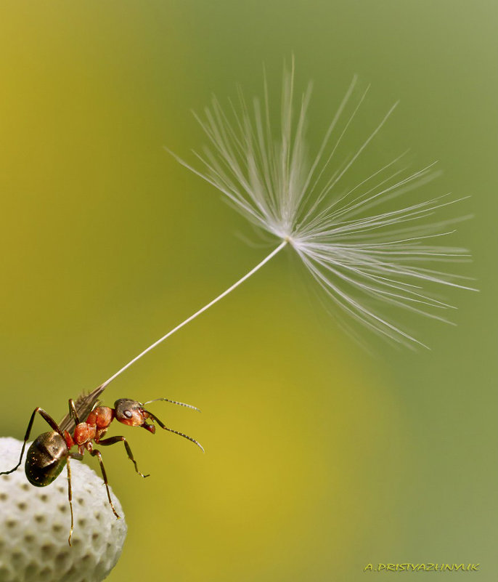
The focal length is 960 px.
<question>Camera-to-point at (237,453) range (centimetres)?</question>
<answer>The estimated depth of the point at (237,453) from the camera is 3.3 centimetres.</answer>
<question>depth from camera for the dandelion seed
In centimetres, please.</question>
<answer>The dandelion seed lies at roughly 3.1 centimetres from the camera.</answer>
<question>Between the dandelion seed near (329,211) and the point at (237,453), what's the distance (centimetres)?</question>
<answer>As the crow flies, the dandelion seed near (329,211) to the point at (237,453) is 0.9 centimetres.</answer>
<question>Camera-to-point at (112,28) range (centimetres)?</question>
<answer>The z-distance from the camera to the point at (112,28) is 3.5 centimetres.</answer>
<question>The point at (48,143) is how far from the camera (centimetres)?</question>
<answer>The estimated depth of the point at (48,143) from the camera is 3.4 centimetres.</answer>
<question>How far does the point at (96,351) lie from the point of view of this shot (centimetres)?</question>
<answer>From the viewpoint of this photo, the point at (96,351) is 3.2 centimetres away.</answer>
